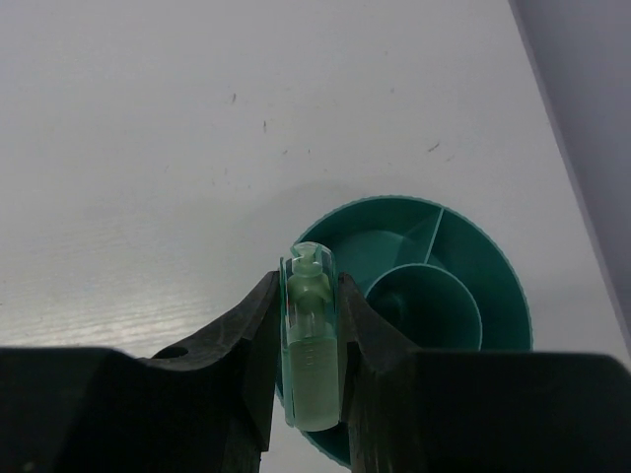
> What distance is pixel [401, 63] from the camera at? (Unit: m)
It's about 0.361 m away.
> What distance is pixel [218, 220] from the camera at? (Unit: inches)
About 11.9 in from the camera.
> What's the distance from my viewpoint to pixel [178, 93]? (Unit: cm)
Its depth is about 32.5 cm.
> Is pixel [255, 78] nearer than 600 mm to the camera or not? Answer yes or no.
Yes.
